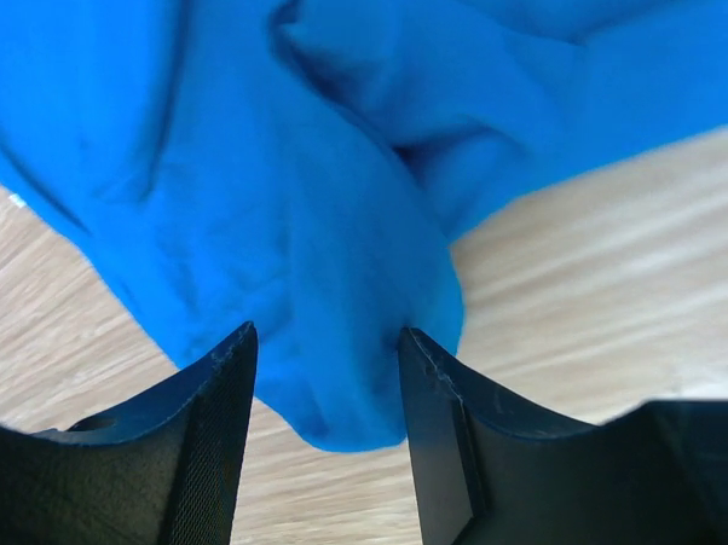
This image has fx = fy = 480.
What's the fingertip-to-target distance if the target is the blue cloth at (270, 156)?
approximately 6.6cm
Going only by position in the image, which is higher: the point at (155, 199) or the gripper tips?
the point at (155, 199)
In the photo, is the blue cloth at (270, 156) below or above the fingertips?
above
